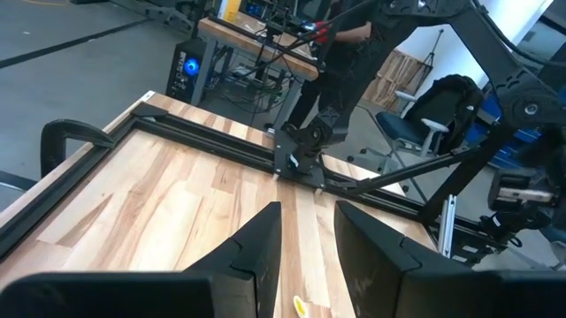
### between the spot at pixel <100, 79> and the spot at pixel <241, 155> which is further from camera
spot at pixel <100, 79>

### From the camera, how far is the spot at pixel <353, 246> in m? Just the number.
0.09

### Assess if the spot at pixel <418, 41> is at a larger distance from the camera than the spot at pixel <102, 52>. Yes or no?
Yes

### Can you tell how far the spot at pixel <357, 56> is from the camera in m? Just the number.
0.53

### quick q: the spot at pixel <358, 153> under 1 m from the cam? Yes or no?
No

### How far are the spot at pixel <353, 246> and the spot at pixel <418, 41> from each other in m? Just the number.
5.53

